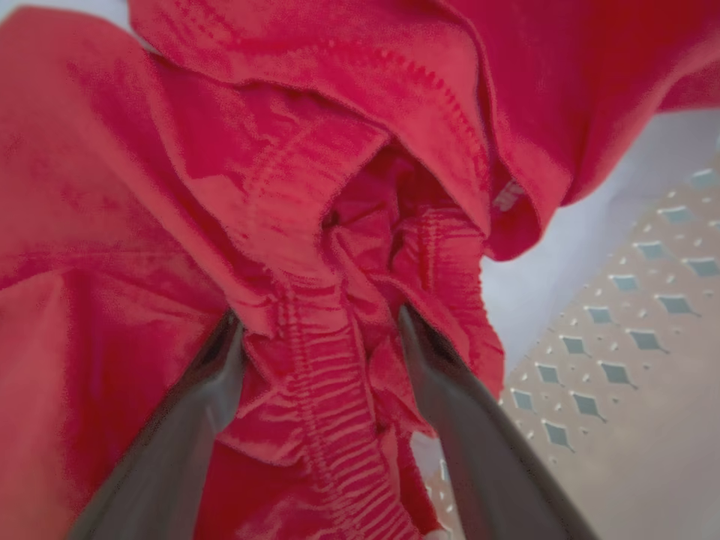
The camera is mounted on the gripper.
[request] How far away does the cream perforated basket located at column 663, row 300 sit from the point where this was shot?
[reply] Around 11.0 cm.
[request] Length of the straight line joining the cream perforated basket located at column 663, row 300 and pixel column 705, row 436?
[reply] roughly 3.8 cm
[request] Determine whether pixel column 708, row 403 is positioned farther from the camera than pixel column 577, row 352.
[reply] No.
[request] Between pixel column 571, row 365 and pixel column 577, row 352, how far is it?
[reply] approx 0.5 cm
